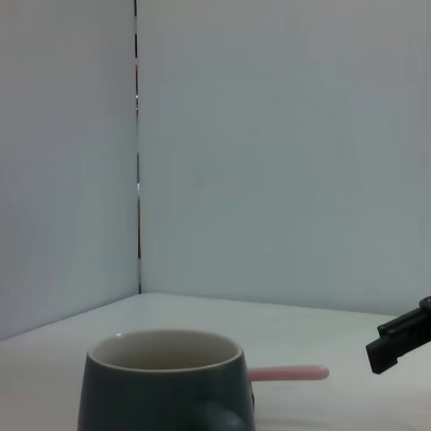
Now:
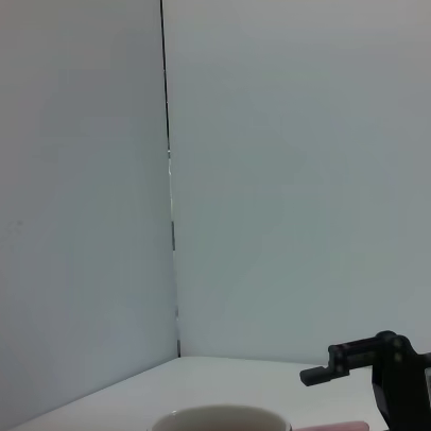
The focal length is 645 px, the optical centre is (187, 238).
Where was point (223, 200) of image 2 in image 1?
[191, 132]
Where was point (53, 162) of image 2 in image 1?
[7, 78]
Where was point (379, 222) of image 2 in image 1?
[351, 160]
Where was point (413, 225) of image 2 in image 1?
[385, 164]
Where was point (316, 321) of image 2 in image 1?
[281, 260]
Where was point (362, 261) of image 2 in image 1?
[331, 200]
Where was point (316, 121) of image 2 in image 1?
[292, 50]
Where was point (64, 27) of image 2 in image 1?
out of view
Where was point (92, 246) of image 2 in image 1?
[49, 173]
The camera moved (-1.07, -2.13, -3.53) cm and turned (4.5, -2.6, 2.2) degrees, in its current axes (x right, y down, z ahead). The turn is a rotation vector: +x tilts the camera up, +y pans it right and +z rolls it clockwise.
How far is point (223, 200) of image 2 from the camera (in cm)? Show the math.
Match in image 1: (191, 132)
Lens distortion: small
Corrected for the turn = (191, 132) rotated by (-4.5, 2.6, -2.2) degrees = (217, 183)
Shift in y = 183 - 200 = -17 px
Pixels from centre = 183 - 238 = -55 px
Depth = (focal length * move down - pixels from centre * move ahead) / shift = (645 * (-2.13) - (-55) * (-3.53)) / (-17) = (-1373.85 - 194.15) / (-17) = -1568 / (-17) = 92.2 cm
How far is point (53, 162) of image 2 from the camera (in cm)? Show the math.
Match in image 1: (7, 78)
Lens distortion: small
Corrected for the turn = (7, 78) rotated by (-4.5, 2.6, -2.2) degrees = (36, 139)
Shift in y = 139 - 162 = -23 px
Pixels from centre = 139 - 238 = -99 px
Depth = (focal length * move down - pixels from centre * move ahead) / shift = (645 * (-2.13) - (-99) * (-3.53)) / (-23) = (-1373.85 - 349.47) / (-23) = -1723.32 / (-23) = 74.9 cm
